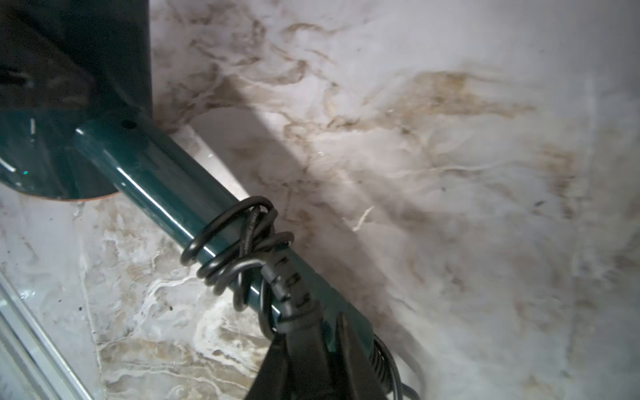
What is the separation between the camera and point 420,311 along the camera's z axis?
0.423 feet

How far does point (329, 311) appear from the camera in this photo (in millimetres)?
93

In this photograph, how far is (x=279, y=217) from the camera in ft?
0.48

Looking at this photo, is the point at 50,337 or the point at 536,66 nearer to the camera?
the point at 536,66

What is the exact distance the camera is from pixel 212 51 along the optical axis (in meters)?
0.15

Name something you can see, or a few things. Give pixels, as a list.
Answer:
- cord (238, 249)

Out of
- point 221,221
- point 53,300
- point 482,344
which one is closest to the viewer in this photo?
point 221,221

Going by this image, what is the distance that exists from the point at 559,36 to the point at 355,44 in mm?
91

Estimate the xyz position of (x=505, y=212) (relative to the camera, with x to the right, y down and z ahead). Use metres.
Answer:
(0.095, 0.006, 0.113)

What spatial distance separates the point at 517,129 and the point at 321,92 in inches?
3.93

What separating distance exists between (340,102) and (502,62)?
0.08 metres

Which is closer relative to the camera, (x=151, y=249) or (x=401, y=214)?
(x=401, y=214)

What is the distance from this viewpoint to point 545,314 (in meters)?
0.11

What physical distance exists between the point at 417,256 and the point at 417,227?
15 millimetres

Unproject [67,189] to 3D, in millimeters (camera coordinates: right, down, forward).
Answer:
(-136, -5, 123)

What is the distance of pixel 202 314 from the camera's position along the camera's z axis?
0.17m

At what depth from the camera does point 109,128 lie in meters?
0.10

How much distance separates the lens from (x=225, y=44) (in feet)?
0.47
